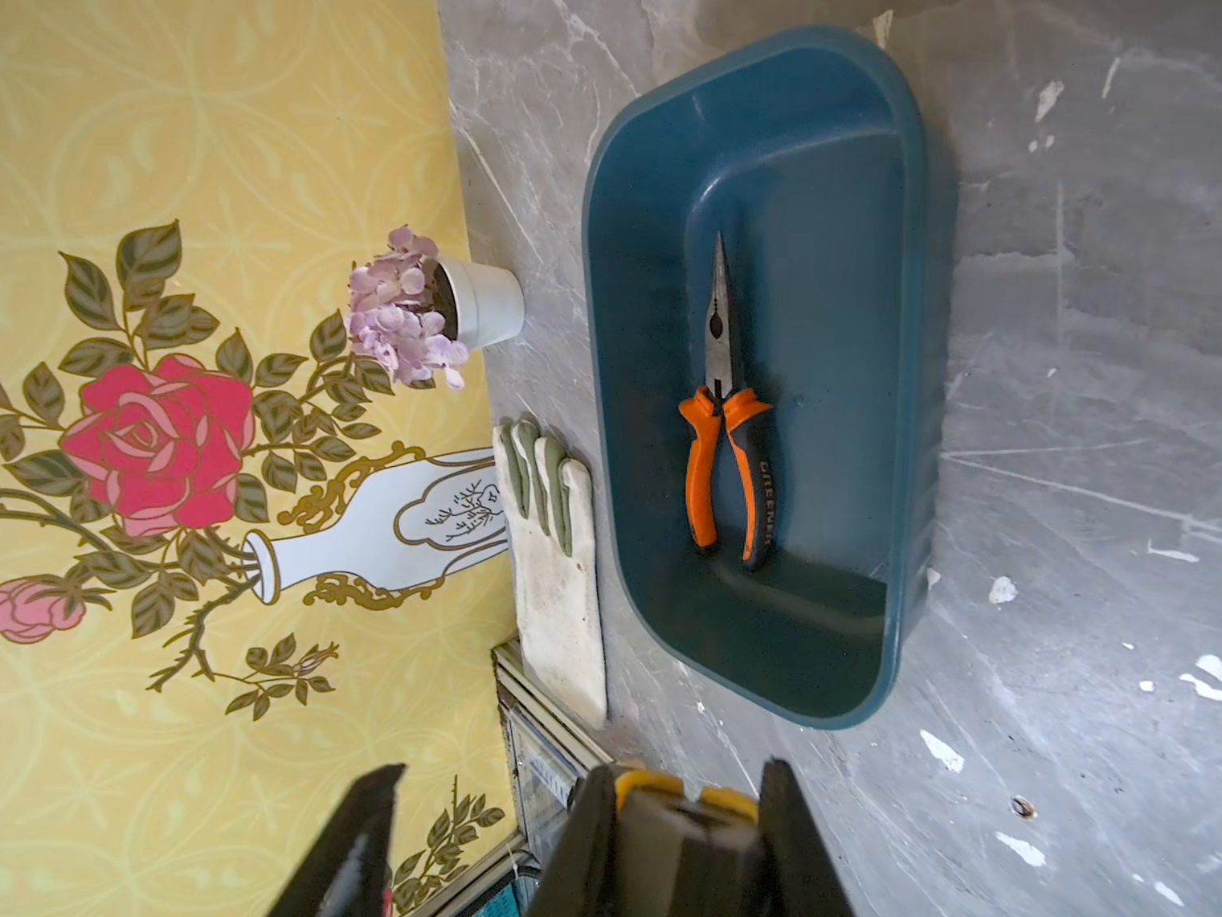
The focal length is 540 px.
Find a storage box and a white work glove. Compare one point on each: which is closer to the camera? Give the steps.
Storage box: at (757, 668), depth ≈ 26.9 cm
White work glove: at (557, 567), depth ≈ 47.3 cm
Compare the depths: 26.9 < 47.3
Closer to the camera: storage box
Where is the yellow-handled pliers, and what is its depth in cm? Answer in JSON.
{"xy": [639, 782], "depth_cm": 8.6}
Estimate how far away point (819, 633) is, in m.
0.279
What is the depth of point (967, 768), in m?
0.259
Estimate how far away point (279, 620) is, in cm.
48.4
